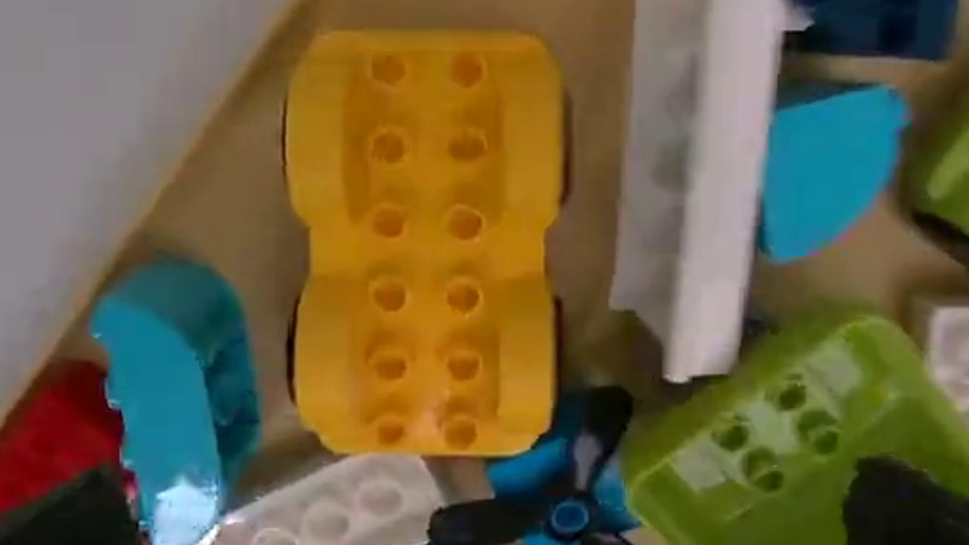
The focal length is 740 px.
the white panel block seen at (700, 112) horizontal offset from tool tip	right by 4 cm
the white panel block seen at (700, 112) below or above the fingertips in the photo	above
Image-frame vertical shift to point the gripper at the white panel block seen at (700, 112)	up
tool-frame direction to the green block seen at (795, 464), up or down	down
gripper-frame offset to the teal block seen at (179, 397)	left by 7 cm, down by 3 cm and forward by 6 cm
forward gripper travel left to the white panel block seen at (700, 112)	7 cm
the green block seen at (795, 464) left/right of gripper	right
